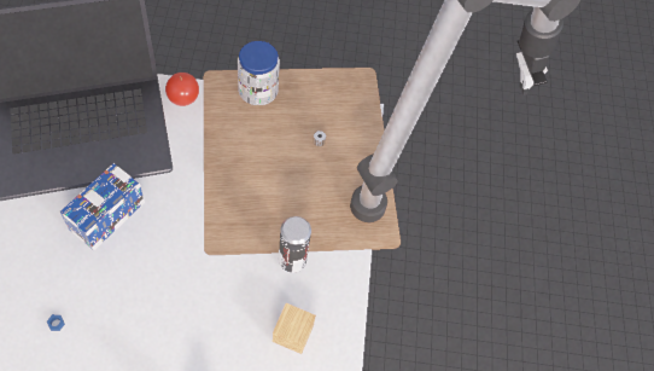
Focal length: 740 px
Looking through the camera, the box seen at (103, 207) is about 1.32 meters away.
Depth comparison of point (171, 62) and the block seen at (293, 328): the farther is point (171, 62).
Between point (142, 256) and point (179, 65), the one closer to the camera is point (142, 256).
From the viewpoint of this photo, the can seen at (293, 244) is 1.26 meters away.
